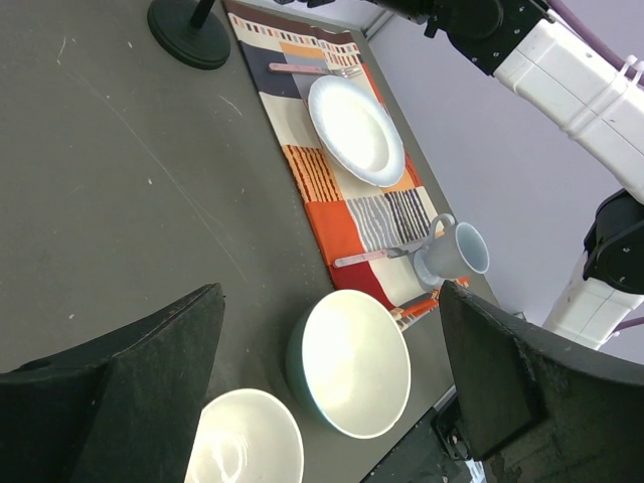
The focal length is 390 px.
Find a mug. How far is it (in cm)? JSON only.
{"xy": [455, 256], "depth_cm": 60.0}
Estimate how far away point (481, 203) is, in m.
0.844
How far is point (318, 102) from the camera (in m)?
0.614
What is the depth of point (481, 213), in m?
0.848
